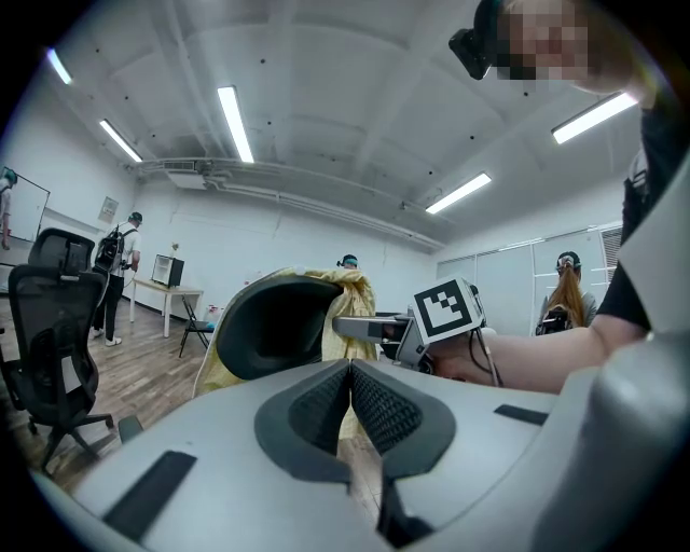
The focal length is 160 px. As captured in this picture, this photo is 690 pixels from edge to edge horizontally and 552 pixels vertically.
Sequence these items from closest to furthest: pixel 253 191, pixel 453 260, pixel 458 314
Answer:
pixel 458 314, pixel 253 191, pixel 453 260

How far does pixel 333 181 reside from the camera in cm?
310.6

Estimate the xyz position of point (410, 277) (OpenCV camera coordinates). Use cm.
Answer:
(158.0, 2.4, 388.5)

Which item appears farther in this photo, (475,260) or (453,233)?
(453,233)

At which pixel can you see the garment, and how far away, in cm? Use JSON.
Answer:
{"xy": [347, 293], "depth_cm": 25.0}

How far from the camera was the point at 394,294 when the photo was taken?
3.729 meters

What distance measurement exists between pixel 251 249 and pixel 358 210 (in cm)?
243.6

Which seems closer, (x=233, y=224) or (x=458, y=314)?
(x=458, y=314)

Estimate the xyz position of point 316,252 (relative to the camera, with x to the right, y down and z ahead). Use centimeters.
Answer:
(-63.6, -50.5, 338.3)

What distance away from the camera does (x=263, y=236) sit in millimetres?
3138

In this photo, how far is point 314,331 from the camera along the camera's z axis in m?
0.281

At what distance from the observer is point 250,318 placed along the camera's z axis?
0.659ft

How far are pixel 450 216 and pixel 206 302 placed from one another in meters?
5.669

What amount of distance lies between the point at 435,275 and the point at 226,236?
4961 mm

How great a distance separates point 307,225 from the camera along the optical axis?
11.106 ft

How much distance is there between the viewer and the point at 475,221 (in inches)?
113.20

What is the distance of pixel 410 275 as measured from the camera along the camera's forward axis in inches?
153.17

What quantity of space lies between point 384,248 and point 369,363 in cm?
385.2
